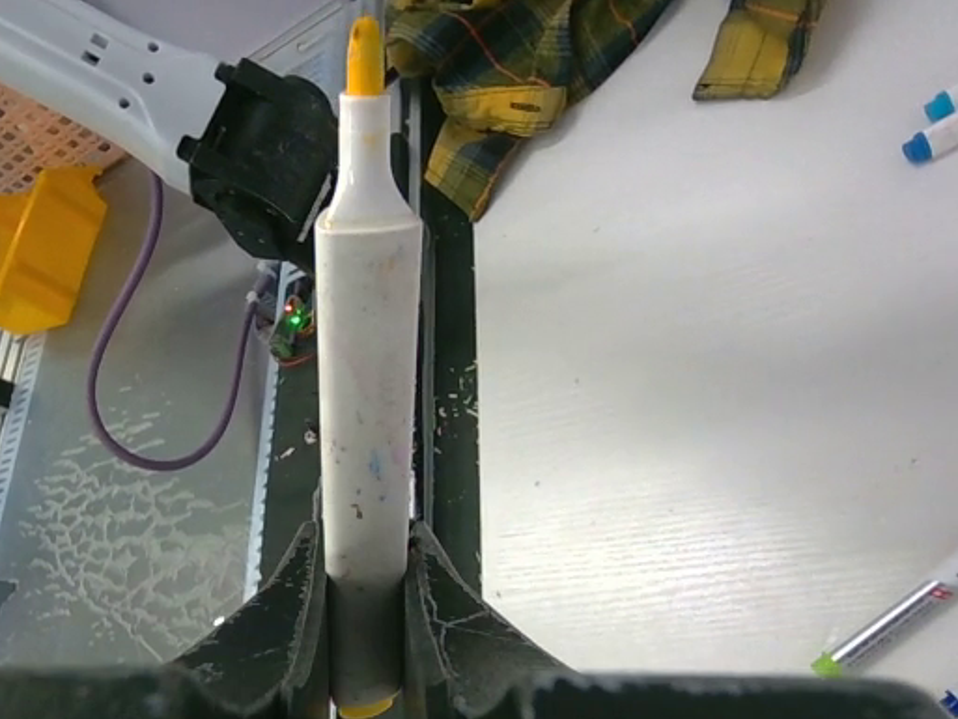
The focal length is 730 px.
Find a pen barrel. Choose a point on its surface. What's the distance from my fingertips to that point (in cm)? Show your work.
Where the fingertips would meet: at (369, 531), depth ≈ 14.9 cm
Pen barrel: at (368, 232), depth ≈ 8.6 cm
Ahead = object depth - fingertip depth = 8.6 - 14.9 = -6.3 cm
Right of the fingertips ≈ 0.1 cm
Down from the fingertips ≈ -4.2 cm
Straight-line distance = sqrt(ahead^2 + right^2 + down^2) = sqrt((-6.3)^2 + 0.1^2 + (-4.2)^2) = 7.6 cm
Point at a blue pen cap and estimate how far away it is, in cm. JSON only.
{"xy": [936, 109], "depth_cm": 31.6}
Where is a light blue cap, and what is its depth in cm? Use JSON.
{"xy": [915, 148], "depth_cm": 31.5}
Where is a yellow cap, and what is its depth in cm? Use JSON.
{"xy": [365, 58], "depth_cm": 8.4}
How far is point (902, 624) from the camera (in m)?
0.26
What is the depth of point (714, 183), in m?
0.37
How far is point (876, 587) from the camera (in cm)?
27.5
